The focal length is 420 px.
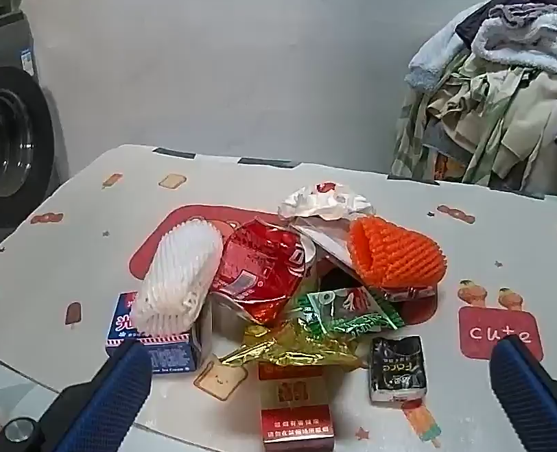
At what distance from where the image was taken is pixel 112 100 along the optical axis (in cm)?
132.2

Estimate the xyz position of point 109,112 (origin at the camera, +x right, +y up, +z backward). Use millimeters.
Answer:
(-592, 389, -1346)

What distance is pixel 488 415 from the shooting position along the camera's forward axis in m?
0.315

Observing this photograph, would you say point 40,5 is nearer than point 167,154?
No

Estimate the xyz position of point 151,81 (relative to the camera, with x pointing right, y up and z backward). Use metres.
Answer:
(-0.423, 0.468, -1.290)

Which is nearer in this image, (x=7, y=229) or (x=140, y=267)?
(x=140, y=267)

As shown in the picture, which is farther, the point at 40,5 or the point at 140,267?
the point at 40,5

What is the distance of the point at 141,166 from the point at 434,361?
0.604 metres

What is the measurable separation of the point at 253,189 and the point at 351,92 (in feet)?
2.498

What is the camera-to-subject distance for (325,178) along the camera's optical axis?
2.286 ft

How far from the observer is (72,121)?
1.363m

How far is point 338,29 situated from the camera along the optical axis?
3.869ft

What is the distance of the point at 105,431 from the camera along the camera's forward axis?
0.085 metres

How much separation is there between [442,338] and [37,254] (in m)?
0.539

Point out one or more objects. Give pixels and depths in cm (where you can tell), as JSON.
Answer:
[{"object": "crumpled gold foil wrapper", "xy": [295, 352], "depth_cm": 32.4}, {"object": "blue printed carton", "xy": [154, 345]}, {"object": "green sweet wrapper", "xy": [350, 311], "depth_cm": 38.7}, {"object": "red crinkled foil bag", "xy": [261, 273], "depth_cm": 42.7}, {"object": "white foam mesh fruit sleeve", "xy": [178, 290]}, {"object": "red flat cigarette box", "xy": [296, 420], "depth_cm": 30.9}]

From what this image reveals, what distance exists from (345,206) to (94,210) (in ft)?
1.312

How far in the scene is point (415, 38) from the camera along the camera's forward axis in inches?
46.20

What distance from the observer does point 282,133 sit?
1.370 metres
